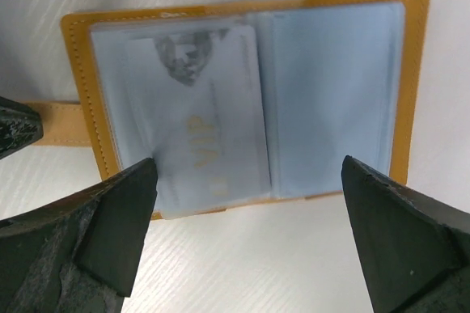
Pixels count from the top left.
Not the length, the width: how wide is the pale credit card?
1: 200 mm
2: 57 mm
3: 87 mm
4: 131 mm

2: 57 mm

